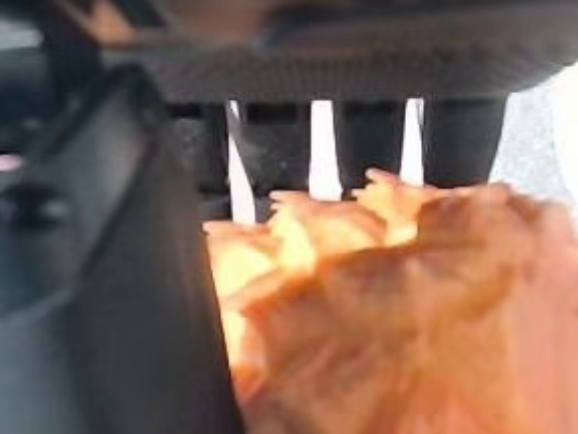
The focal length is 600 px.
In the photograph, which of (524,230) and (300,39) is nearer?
(300,39)

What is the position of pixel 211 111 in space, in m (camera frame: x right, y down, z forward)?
(-0.015, -0.020, 0.122)

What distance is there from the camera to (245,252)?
0.097 m

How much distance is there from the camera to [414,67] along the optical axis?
0.075 meters

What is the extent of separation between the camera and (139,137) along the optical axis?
52 mm

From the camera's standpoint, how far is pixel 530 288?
0.080 metres

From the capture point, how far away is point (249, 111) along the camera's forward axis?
120 mm

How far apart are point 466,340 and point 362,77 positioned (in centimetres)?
3.6

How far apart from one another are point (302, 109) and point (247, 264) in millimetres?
40

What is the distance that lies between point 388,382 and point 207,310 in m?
0.028

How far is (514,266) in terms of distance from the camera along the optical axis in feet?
0.264

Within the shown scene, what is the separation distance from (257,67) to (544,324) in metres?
0.050

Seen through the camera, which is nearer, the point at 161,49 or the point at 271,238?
the point at 161,49

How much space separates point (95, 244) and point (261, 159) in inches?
3.34

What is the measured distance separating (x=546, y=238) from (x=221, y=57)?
0.051 metres

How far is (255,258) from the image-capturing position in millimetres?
96

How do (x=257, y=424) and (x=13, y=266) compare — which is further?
(x=257, y=424)

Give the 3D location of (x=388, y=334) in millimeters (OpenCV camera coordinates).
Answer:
(13, 15, 78)

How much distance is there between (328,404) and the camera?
0.076 meters

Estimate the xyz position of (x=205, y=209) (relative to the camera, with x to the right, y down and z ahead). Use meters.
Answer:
(-0.017, -0.001, 0.127)

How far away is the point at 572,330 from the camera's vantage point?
0.084 m
